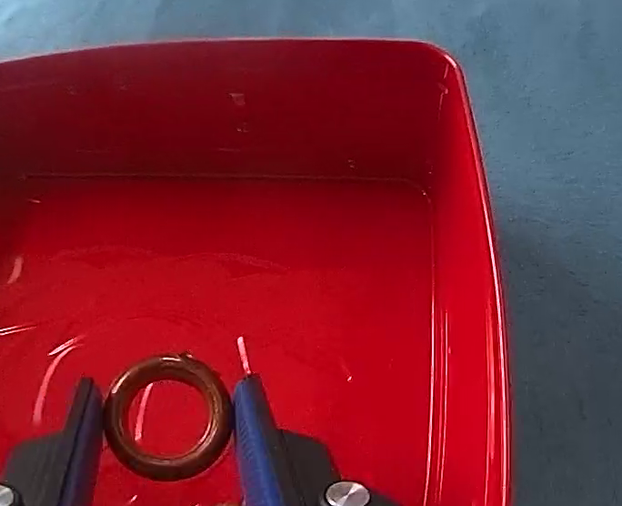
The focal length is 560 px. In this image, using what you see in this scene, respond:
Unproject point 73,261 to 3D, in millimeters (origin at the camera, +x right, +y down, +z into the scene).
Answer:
(-92, 3, 203)

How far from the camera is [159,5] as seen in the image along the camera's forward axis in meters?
0.284

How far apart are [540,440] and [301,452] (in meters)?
0.109

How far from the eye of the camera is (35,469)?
0.259 feet

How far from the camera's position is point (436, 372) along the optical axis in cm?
17.7

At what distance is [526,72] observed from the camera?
0.812 feet

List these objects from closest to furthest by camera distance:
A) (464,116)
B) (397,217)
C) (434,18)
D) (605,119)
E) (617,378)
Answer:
(464,116), (617,378), (397,217), (605,119), (434,18)

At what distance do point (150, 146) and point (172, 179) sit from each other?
2.0 cm

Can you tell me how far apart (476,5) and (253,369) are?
223mm

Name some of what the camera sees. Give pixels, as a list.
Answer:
- brown ring (165, 428)

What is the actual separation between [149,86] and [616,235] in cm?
18.7

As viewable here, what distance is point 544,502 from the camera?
0.509 ft

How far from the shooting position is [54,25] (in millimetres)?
284

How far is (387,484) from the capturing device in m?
0.161

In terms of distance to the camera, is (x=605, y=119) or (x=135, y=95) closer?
(x=135, y=95)

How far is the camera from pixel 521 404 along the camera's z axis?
0.172 metres

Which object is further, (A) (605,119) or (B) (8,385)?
(A) (605,119)

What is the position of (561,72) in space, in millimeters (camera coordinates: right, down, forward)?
(129, -86, 248)
